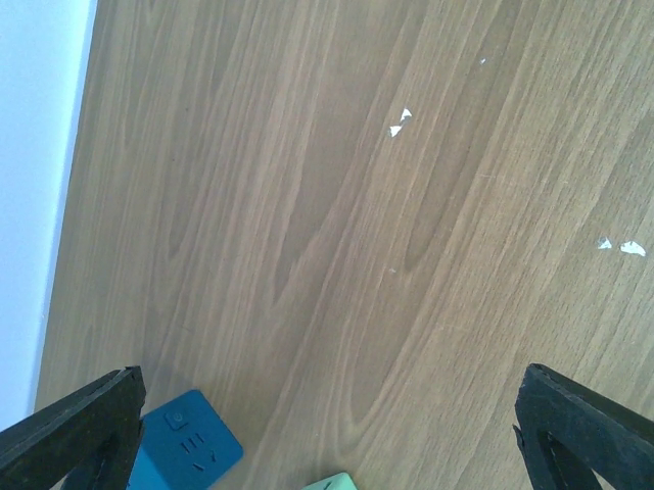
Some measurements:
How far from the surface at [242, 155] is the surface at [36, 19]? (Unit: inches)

My estimate is 7.7 inches.

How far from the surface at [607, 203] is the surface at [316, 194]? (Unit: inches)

My estimate is 5.7 inches.

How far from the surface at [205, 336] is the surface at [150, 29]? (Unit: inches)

My estimate is 8.8 inches.

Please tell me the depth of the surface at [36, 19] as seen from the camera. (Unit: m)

Close to 0.293 meters.

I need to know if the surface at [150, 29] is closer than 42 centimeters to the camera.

Yes

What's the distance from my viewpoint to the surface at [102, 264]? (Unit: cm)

The surface at [102, 264] sits about 32.3 centimeters away.

